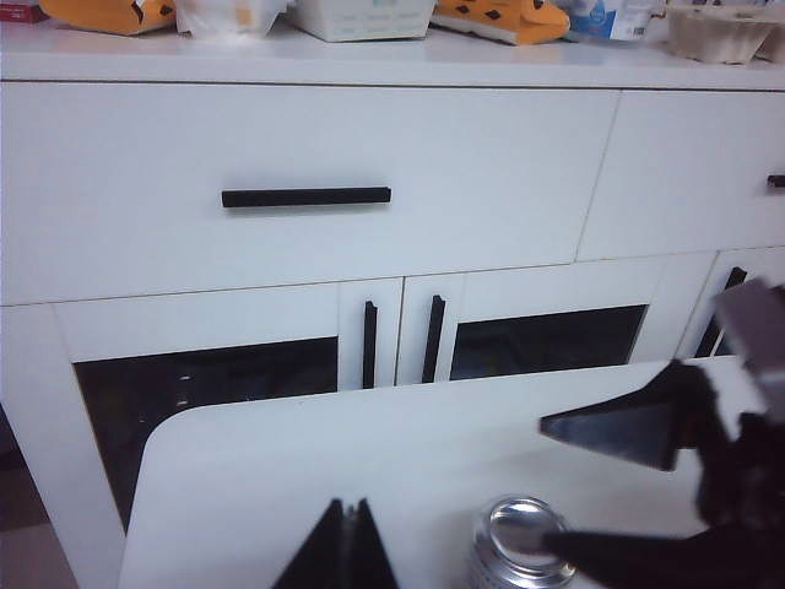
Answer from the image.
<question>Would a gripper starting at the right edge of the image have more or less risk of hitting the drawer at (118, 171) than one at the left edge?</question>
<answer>less</answer>
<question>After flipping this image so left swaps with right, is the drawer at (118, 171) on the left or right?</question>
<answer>right</answer>
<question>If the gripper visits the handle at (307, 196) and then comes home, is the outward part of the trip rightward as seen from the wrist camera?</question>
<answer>no</answer>
